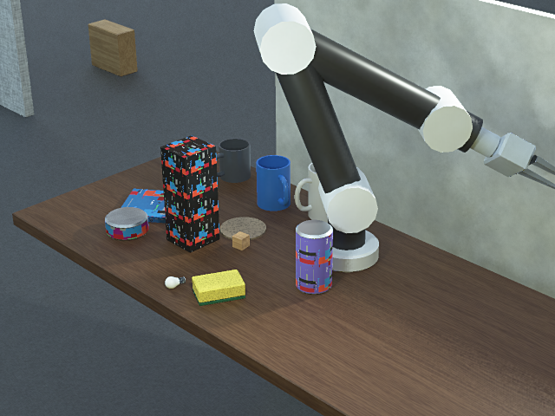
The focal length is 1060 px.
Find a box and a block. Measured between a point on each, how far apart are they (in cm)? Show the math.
Box: pixel (190, 192), depth ≈ 199.6 cm
Block: pixel (240, 241), depth ≈ 204.9 cm
Offset across the image ≈ 13.1 cm
Depth offset = 204.9 - 199.6 = 5.3 cm
Total distance = sqrt(offset across the image^2 + depth offset^2) = sqrt(13.1^2 + 5.3^2) = 14.1 cm
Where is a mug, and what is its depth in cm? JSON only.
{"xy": [234, 160], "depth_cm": 229.7}
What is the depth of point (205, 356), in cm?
313.5
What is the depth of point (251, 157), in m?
4.38
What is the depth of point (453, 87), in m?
2.25
